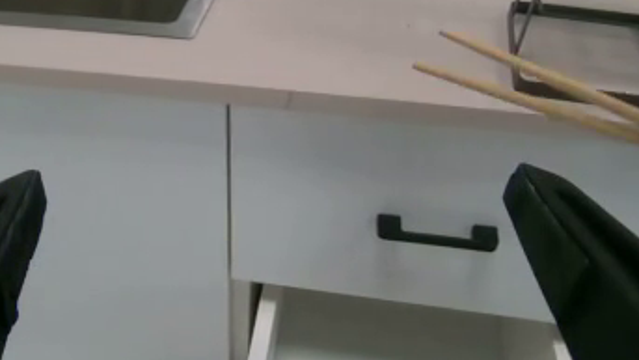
Of the surface at <295, 291> and the surface at <176, 213>, the camera is farther from the surface at <295, 291>.
The image puts the surface at <462, 122> at a depth of 46 centimeters.
Comparing the surface at <541, 344> and the surface at <388, 331>, the more distant object is the surface at <388, 331>.
